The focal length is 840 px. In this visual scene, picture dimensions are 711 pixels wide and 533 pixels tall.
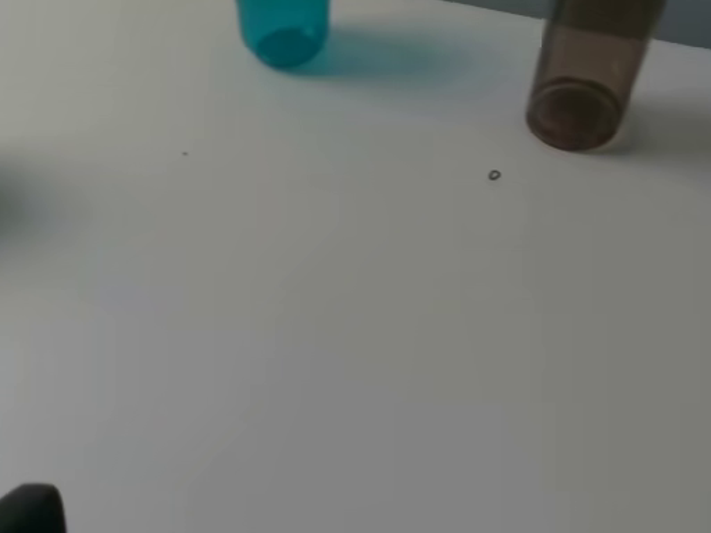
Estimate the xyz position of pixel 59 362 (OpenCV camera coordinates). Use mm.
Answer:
(-150, 49, 431)

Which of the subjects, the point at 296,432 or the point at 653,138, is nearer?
the point at 296,432

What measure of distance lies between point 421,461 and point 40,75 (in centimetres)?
38.6

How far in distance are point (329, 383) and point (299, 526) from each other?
3.06 inches

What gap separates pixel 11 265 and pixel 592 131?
35.1 cm

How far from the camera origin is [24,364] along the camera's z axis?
43.0cm

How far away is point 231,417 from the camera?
0.410 metres

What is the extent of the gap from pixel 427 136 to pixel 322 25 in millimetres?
105

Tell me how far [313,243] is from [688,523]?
24.5cm

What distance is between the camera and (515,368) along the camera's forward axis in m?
0.435

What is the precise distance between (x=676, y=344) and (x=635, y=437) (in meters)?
0.067

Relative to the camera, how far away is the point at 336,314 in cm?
45.7

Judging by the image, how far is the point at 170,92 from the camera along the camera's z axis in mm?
586

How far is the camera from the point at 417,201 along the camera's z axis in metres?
0.519

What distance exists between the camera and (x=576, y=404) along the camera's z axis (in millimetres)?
421

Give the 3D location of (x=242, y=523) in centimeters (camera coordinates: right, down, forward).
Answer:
(-5.0, 11.4, 37.3)

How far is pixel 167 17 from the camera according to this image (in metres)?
0.637

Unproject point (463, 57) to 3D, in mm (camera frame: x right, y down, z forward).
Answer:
(78, -151, 617)

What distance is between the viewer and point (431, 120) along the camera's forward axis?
57.2 cm
